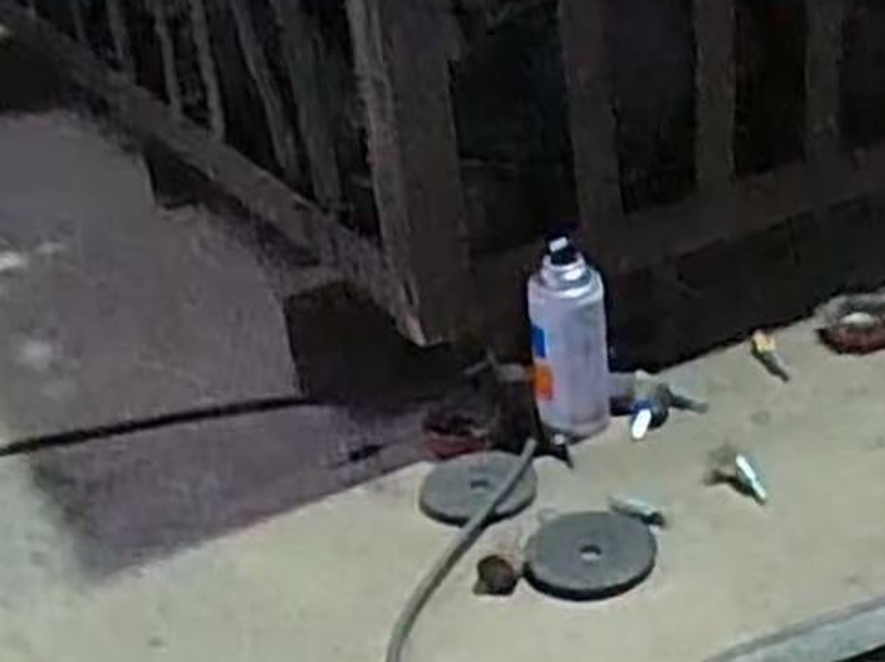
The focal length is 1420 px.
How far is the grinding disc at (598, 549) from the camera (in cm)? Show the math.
Endpoints: (523, 554), (657, 554)
Actual size ≈ 9.5 cm
Size in the image = 657 − 523 = 134 px
Distance = focal length × actual size ÷ size in the image = 1420 × 9.5 ÷ 134 = 100.7 cm
